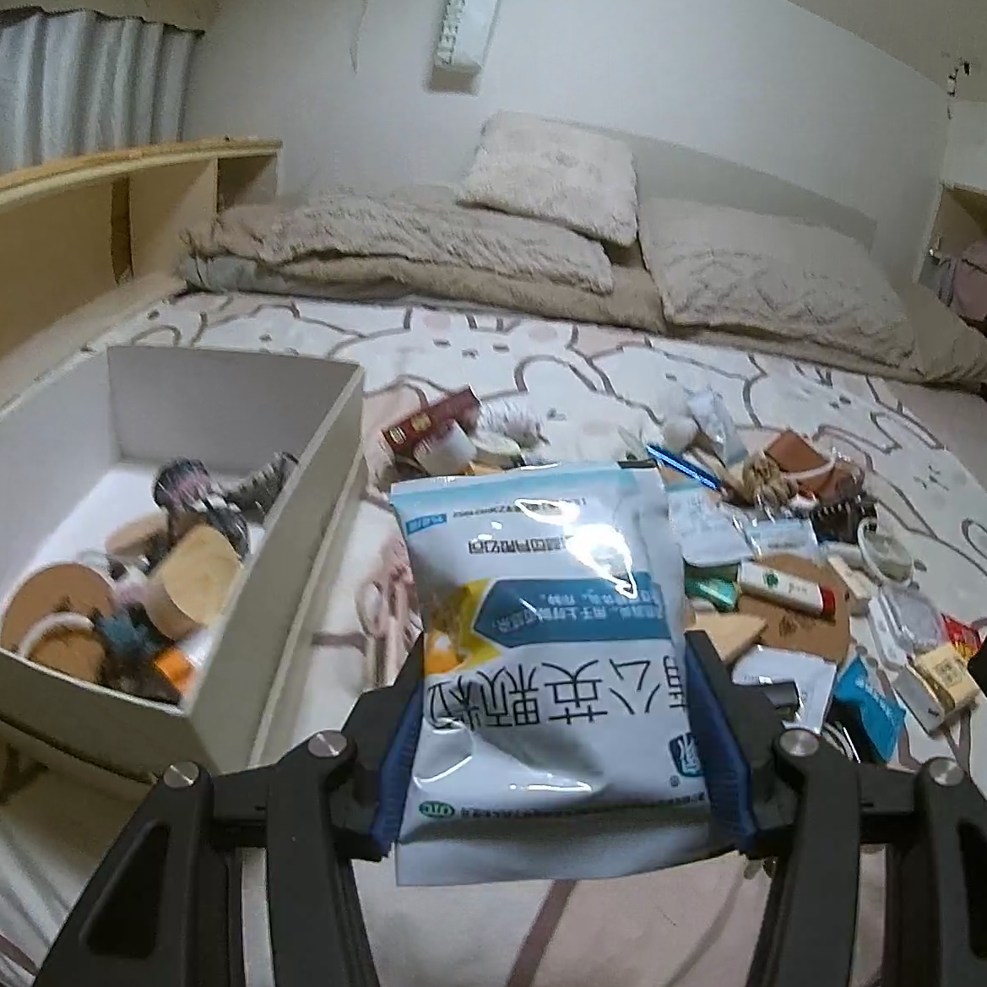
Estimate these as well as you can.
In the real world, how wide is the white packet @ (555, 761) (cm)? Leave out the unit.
5.1

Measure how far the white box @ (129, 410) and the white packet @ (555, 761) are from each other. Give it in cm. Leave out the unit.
48.3

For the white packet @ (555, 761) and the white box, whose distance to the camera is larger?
white box

